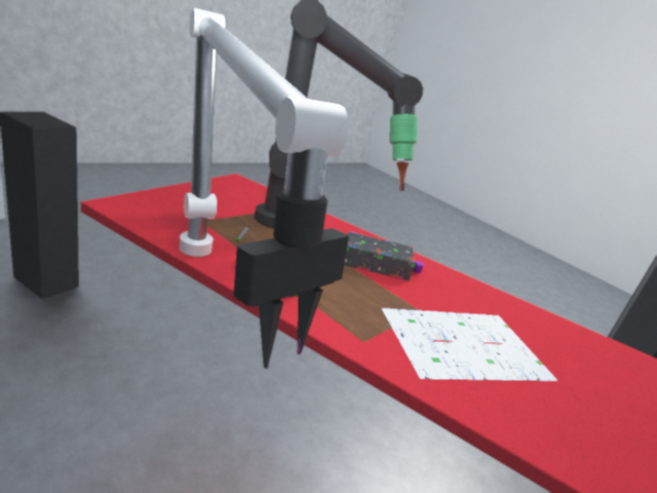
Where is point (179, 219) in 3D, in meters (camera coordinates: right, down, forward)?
(-0.376, -0.069, 1.124)

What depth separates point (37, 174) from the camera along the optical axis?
1714mm

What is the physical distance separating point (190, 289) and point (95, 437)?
934 millimetres

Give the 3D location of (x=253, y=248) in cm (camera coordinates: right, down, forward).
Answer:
(-7.7, 0.2, 45.6)

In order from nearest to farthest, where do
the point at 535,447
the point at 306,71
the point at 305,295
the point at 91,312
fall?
the point at 305,295
the point at 535,447
the point at 306,71
the point at 91,312

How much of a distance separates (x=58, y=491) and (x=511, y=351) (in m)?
1.271

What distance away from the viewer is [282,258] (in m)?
0.468

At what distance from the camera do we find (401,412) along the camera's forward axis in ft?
5.985

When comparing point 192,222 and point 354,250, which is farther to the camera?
point 354,250

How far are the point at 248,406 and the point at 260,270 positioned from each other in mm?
1371

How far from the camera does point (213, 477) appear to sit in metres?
1.390

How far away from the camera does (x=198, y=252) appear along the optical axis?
0.968 m

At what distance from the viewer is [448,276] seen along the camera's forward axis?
117.5 cm

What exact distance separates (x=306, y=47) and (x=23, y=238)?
157.3 cm

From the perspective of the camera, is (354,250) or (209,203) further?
(354,250)

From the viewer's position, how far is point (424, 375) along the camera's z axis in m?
0.785

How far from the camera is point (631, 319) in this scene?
179.2 centimetres

